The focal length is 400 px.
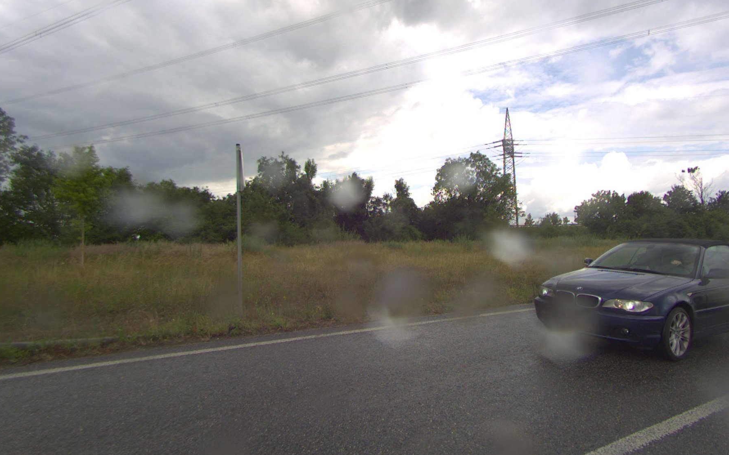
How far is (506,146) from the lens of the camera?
251 feet

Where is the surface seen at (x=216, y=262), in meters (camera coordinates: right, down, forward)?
(-6.84, 1.55, 18.59)

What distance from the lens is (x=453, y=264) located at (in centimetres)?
2031

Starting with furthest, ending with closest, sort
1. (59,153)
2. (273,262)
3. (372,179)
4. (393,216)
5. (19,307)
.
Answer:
(372,179) → (393,216) → (59,153) → (273,262) → (19,307)

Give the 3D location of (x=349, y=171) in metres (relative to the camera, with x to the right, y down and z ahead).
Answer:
(-1.85, -6.75, 50.44)

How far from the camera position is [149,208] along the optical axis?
1146 inches

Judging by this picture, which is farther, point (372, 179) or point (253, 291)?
point (372, 179)

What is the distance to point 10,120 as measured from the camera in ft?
91.8

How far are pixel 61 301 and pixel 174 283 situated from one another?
8.94 ft

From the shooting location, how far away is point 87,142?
1388 centimetres

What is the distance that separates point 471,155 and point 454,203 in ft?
23.5

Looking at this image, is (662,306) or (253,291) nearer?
(662,306)

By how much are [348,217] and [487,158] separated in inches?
898

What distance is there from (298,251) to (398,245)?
942 centimetres

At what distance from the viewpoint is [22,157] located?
27656 mm

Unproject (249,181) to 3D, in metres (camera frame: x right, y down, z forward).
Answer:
(-13.90, -5.30, 48.66)

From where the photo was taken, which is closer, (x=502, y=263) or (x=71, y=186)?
(x=71, y=186)

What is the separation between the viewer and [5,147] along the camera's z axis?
96.7 ft

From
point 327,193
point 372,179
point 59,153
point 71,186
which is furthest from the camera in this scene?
point 372,179

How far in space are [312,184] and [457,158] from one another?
23.3 meters

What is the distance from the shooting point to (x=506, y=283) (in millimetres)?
11066

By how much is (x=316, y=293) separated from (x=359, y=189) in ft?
131

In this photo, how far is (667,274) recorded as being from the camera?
5.22 meters
